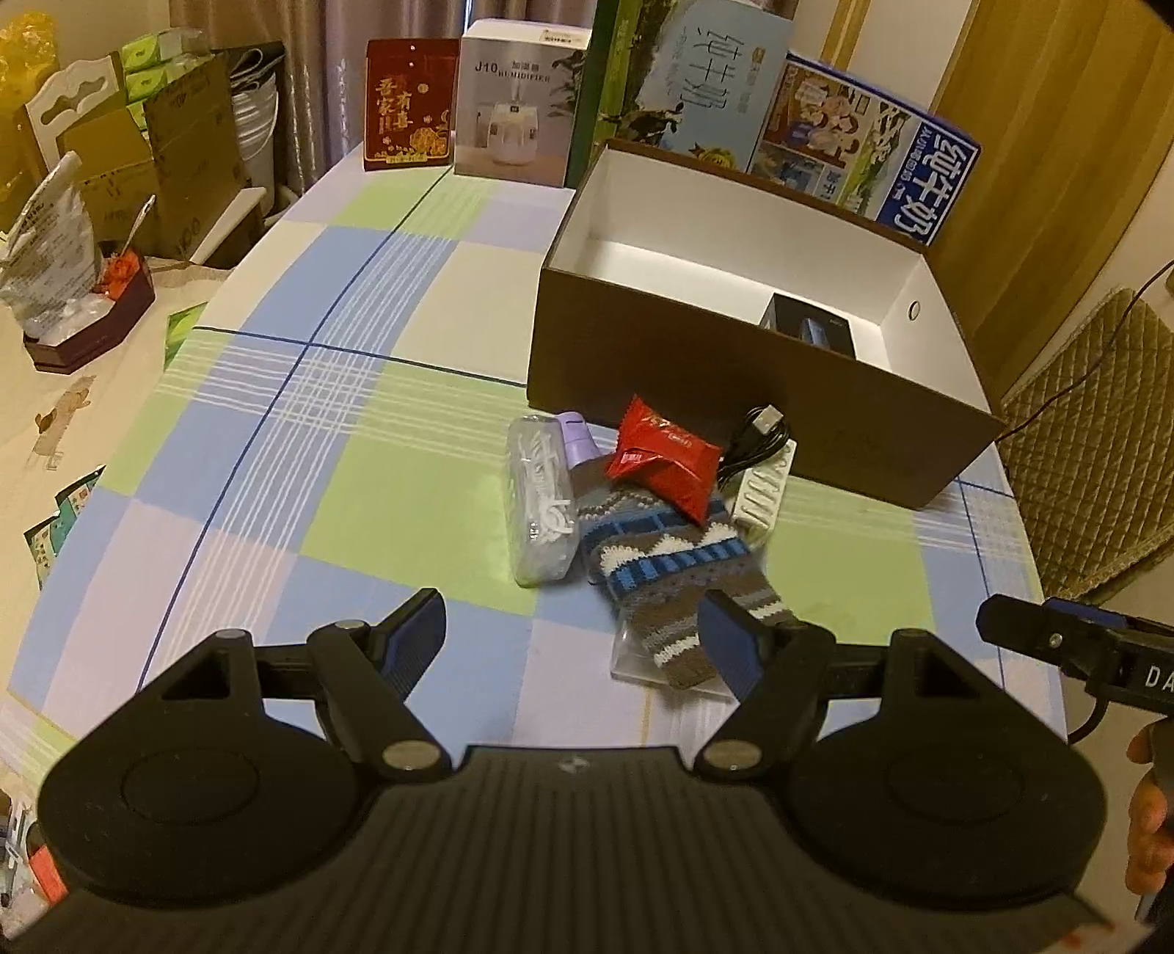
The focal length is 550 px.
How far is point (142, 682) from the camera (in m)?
0.23
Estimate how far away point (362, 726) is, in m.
0.07
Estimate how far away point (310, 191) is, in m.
0.53
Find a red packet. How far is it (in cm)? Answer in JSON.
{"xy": [407, 103], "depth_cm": 51.0}
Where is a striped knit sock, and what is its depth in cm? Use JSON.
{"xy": [663, 580], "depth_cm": 27.3}
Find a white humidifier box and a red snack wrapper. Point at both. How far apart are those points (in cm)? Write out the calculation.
White humidifier box: at (513, 111), depth ≈ 51.3 cm
Red snack wrapper: at (660, 459), depth ≈ 29.3 cm
Gap in the image plane ≈ 40.5 cm
Depth gap = 51.3 − 29.3 = 22.0 cm
Total distance = √(gap in the image plane² + depth gap²) = √(40.5² + 22.0²) = 46.1 cm
